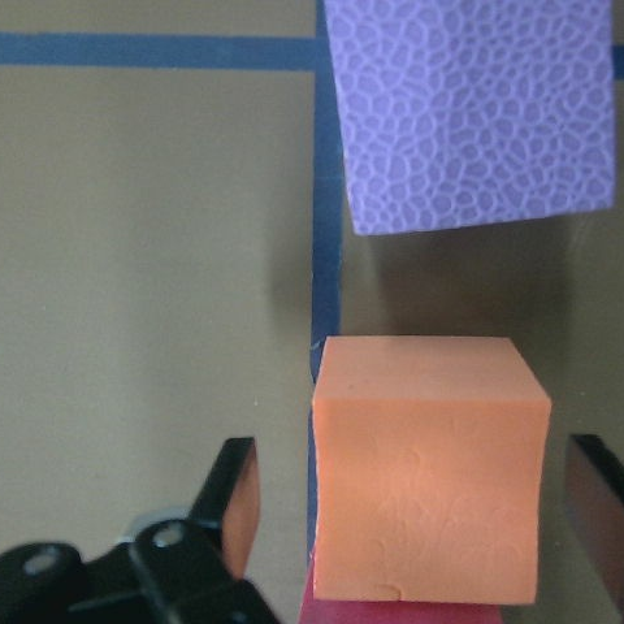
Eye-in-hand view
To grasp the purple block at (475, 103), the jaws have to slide right.
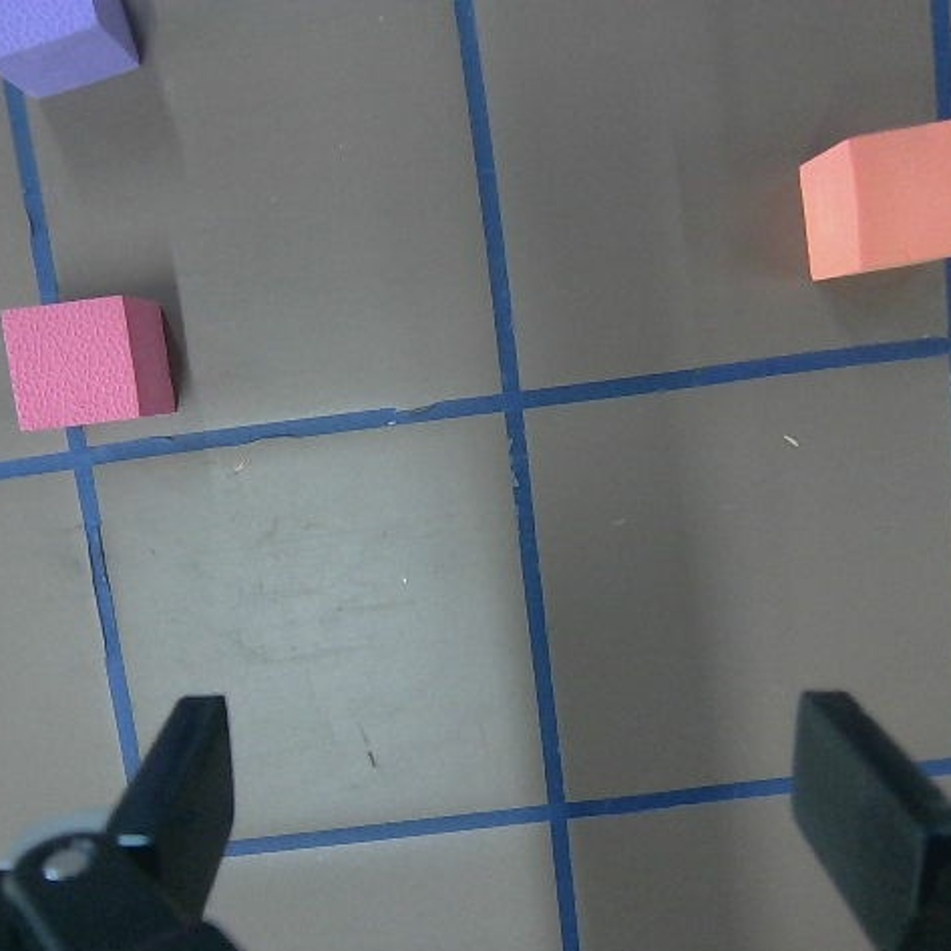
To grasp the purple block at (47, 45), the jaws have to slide left.
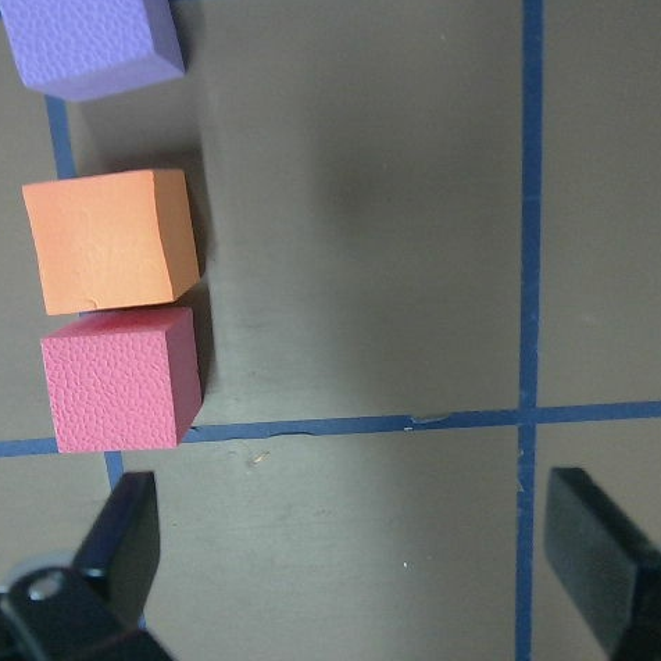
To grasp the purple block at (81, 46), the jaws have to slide left.
